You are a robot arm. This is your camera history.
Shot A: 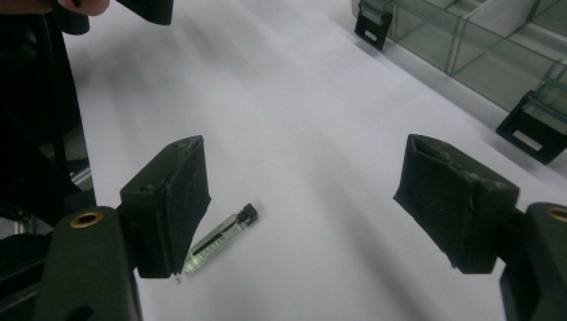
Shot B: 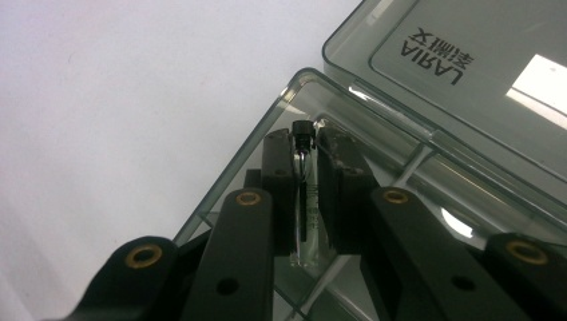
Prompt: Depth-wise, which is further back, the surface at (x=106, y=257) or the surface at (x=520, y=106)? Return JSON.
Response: {"value": "surface at (x=106, y=257)"}

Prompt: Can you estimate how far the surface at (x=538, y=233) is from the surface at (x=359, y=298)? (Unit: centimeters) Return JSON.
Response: {"value_cm": 7.2}

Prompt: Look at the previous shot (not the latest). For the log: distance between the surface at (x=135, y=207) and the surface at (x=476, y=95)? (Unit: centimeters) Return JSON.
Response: {"value_cm": 18.7}

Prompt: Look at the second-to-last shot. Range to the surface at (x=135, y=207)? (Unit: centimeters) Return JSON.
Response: {"value_cm": 6.4}

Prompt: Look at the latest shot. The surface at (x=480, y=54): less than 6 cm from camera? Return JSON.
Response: {"value": false}

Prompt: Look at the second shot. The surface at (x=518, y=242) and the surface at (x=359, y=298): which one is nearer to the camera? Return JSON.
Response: {"value": "surface at (x=518, y=242)"}

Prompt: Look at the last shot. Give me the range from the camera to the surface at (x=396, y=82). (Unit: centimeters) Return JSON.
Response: {"value_cm": 11.4}

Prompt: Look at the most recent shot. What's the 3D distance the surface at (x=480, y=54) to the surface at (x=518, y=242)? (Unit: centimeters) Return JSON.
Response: {"value_cm": 8.0}

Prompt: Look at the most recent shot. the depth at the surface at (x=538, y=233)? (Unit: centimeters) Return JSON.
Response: {"value_cm": 10.7}

